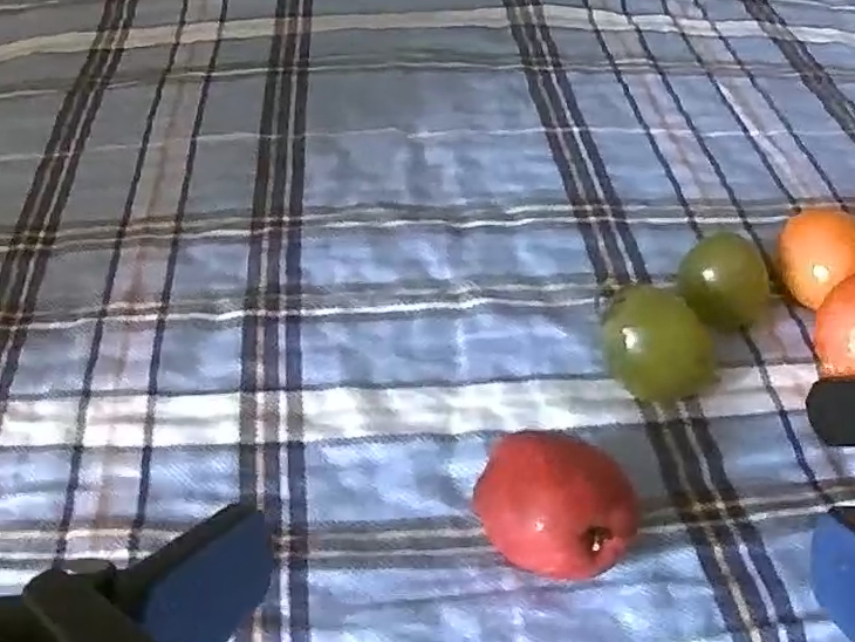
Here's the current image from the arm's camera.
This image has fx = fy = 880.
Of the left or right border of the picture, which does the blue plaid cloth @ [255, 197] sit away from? Right.
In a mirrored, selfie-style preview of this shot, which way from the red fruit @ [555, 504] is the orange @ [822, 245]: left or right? Left.
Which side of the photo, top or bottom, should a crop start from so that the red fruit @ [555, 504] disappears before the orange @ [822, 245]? Bottom.
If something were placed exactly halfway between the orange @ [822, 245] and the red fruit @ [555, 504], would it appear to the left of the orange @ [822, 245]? Yes.
